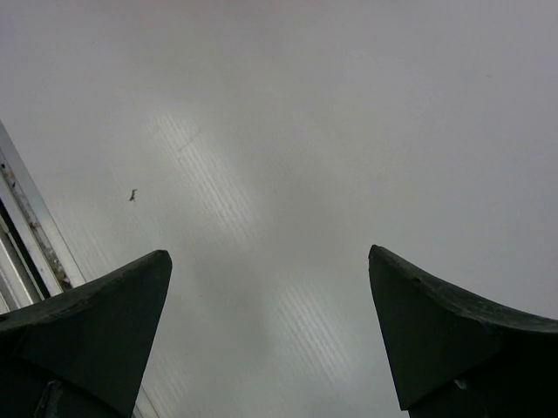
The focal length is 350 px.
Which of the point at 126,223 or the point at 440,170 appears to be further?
the point at 440,170

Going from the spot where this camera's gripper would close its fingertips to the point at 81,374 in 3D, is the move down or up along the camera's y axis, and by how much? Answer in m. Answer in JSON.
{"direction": "down", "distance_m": 0.020}

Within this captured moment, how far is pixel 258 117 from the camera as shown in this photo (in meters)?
0.36

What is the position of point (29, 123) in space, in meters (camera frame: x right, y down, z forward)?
(-0.241, -0.085, 0.327)

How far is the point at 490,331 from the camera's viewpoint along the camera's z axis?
0.06m

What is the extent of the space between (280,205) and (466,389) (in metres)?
0.28

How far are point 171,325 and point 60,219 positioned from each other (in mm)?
138

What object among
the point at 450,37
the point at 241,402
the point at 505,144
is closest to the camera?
the point at 241,402

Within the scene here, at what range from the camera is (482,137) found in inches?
15.61

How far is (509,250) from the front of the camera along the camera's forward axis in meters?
0.36

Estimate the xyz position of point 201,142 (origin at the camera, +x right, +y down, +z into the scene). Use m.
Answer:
(-0.079, -0.070, 0.346)

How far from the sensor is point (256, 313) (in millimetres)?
311

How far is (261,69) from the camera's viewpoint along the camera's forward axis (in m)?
0.38

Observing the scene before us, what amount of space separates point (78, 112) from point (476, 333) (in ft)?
1.25

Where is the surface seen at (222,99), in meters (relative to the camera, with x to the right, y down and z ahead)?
(-0.061, -0.118, 0.362)

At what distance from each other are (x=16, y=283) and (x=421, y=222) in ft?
1.25

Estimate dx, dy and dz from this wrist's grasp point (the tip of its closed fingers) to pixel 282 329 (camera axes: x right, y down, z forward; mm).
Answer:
(6, 87, 161)

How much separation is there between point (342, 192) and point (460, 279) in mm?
149

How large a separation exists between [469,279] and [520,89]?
0.26m

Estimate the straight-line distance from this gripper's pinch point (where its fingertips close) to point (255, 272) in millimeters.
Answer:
176

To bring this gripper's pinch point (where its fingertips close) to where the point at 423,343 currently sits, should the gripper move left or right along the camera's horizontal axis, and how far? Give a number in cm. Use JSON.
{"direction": "right", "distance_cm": 4.4}

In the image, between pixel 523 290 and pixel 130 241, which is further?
pixel 523 290

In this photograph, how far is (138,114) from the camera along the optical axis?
0.34 metres

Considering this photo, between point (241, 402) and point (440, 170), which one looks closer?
point (241, 402)

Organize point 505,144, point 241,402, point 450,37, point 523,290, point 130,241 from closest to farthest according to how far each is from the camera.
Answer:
point 241,402 < point 130,241 < point 523,290 < point 505,144 < point 450,37

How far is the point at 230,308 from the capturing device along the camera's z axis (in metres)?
0.31

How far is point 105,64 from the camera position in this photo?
354 mm
